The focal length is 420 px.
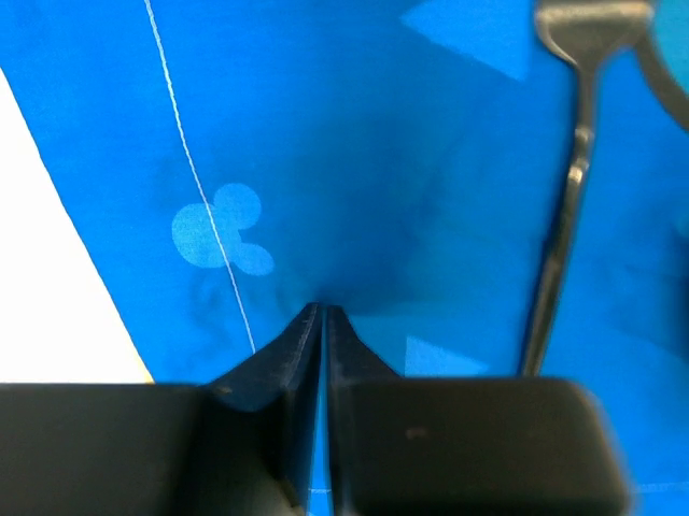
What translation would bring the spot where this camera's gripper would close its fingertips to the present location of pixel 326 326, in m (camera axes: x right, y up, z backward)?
(0.002, -0.001, 0.029)

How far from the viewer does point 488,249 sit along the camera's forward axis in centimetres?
13.4

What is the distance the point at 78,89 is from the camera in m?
0.111

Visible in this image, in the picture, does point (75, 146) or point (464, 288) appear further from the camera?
point (464, 288)

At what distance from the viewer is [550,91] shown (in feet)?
0.354

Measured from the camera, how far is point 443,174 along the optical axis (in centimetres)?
12.1

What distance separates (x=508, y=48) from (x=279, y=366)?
0.308 ft

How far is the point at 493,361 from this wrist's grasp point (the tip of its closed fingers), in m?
0.068

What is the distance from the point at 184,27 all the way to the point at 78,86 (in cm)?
3.4

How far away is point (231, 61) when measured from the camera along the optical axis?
0.350 feet

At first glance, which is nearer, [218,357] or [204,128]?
[204,128]

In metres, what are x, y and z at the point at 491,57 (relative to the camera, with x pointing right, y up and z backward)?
(0.038, 0.052, -0.104)

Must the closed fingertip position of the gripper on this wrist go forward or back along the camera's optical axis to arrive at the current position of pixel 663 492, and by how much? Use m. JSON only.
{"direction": "forward", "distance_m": 0.052}

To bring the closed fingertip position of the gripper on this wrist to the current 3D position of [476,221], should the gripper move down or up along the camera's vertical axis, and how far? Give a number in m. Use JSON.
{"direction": "up", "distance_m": 0.030}

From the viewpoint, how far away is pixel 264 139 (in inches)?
4.62

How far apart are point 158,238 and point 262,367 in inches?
2.77

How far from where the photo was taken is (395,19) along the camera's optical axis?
0.331ft

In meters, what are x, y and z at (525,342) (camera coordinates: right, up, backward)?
(0.068, -0.028, -0.153)

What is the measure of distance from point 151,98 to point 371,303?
92 mm

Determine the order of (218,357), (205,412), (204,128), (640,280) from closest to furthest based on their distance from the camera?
(205,412) → (204,128) → (640,280) → (218,357)

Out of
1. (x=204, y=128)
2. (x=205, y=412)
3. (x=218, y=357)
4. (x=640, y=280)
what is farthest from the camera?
(x=218, y=357)

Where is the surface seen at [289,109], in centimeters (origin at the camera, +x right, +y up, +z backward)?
(-1.4, 4.2, -11.3)

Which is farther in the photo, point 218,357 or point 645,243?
point 218,357

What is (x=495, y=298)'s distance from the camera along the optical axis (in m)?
0.144

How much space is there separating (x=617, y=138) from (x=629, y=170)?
0.011m

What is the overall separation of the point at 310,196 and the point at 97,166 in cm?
6.3

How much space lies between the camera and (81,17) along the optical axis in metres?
0.102
